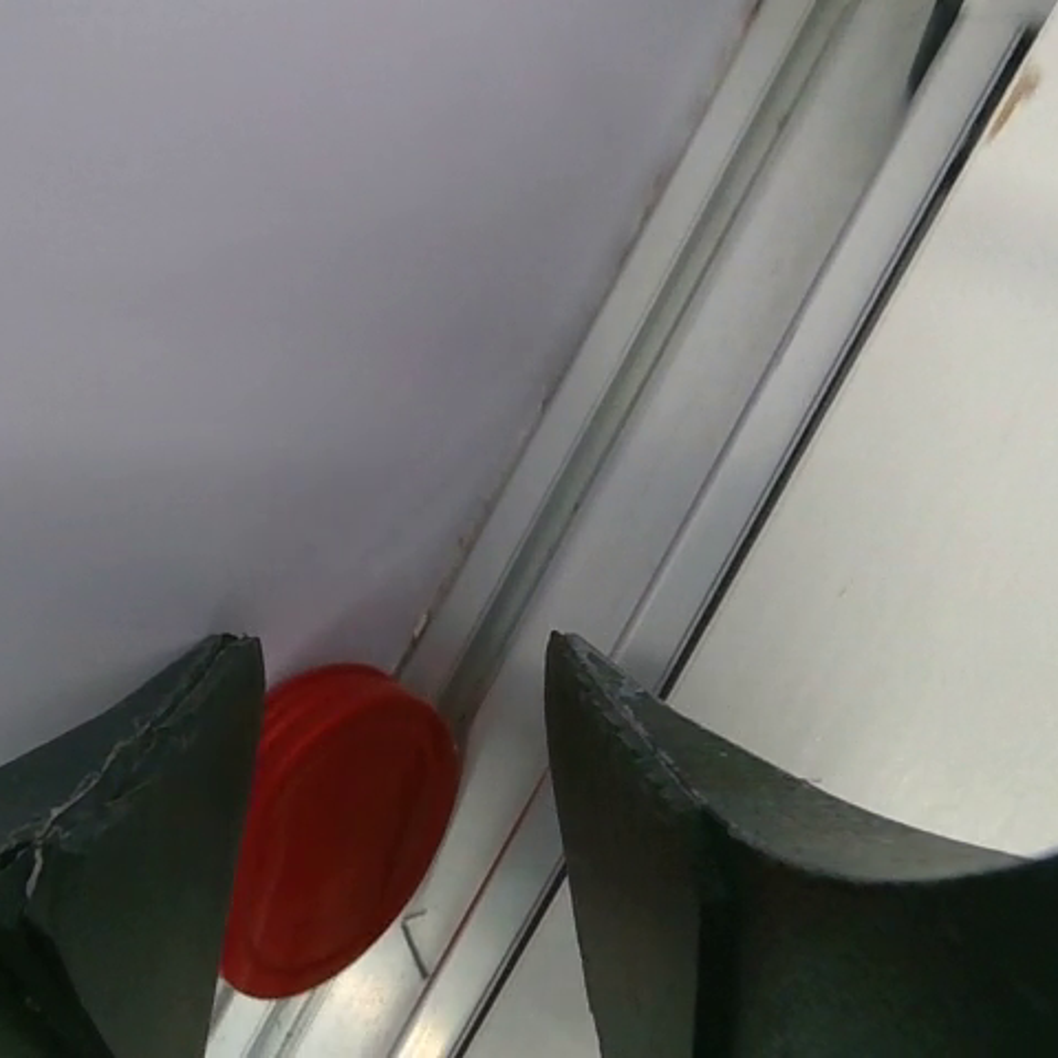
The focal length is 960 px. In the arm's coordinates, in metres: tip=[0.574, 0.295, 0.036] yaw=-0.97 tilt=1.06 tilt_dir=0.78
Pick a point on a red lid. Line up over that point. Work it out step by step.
Red lid: pixel (355, 765)
Going straight down, the gripper lands at: (431, 661)
Error right in the picture ~ -0.008 m
Error up in the picture ~ -0.017 m
Picture right, in the arm's axes = (cos(yaw), sin(yaw)) = (cos(-0.97), sin(-0.97)) = (0.565, -0.825)
Picture up, in the arm's axes = (-sin(yaw), cos(yaw)) = (0.825, 0.565)
Move = error right * picture right + error up * picture up = -0.008 * (0.565, -0.825) + (-0.017) * (0.825, 0.565) = (-0.019, -0.003) m
Goal = tip + move = (0.574, 0.295) + (-0.019, -0.003) = (0.555, 0.292) m
Distance to move = sqrt((-0.019)**2 + (-0.003)**2) = 0.019 m
Lined up already (within 0.02 m)? 0.019 < 0.02, so yes
